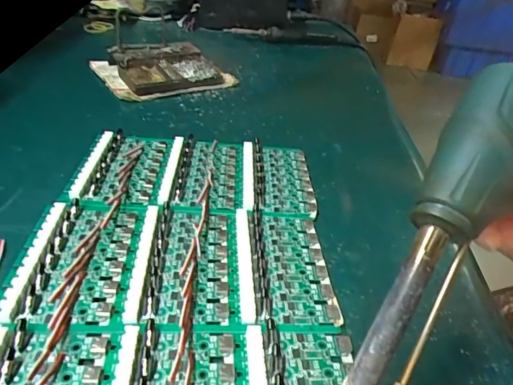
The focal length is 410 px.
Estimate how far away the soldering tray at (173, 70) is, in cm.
52.0
